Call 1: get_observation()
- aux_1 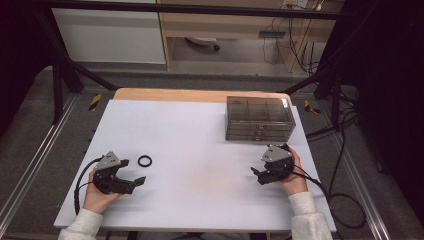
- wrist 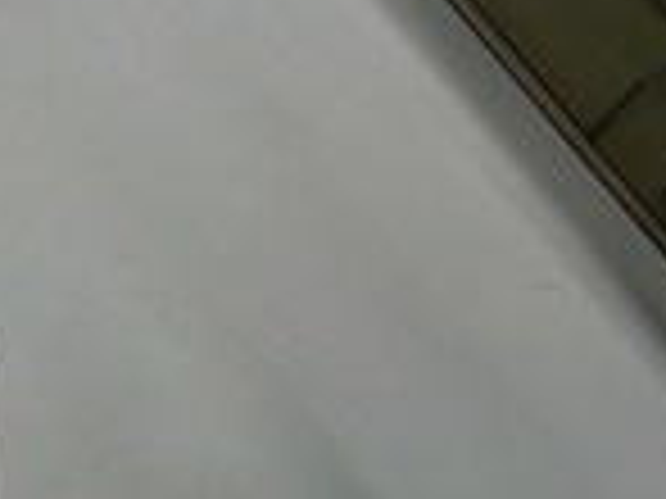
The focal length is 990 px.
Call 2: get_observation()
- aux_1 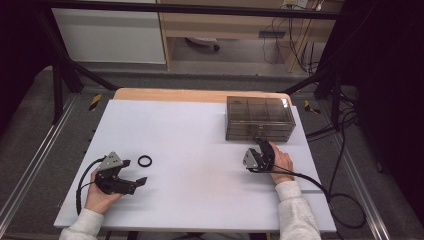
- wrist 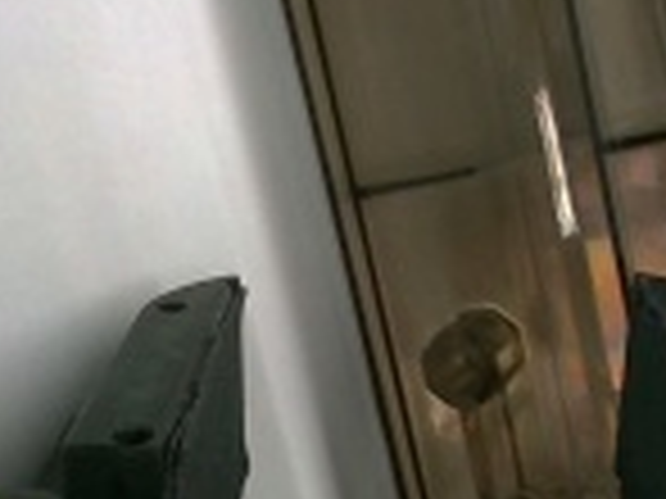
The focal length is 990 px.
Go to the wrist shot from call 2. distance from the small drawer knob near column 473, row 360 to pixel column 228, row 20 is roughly 5 cm
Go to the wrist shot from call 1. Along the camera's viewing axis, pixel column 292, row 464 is 15 cm out.
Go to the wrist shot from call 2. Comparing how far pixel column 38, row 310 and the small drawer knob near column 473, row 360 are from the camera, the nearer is pixel column 38, row 310.
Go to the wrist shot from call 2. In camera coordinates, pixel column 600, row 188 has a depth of 12 cm.
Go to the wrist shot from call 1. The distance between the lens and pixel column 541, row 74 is 20 cm.
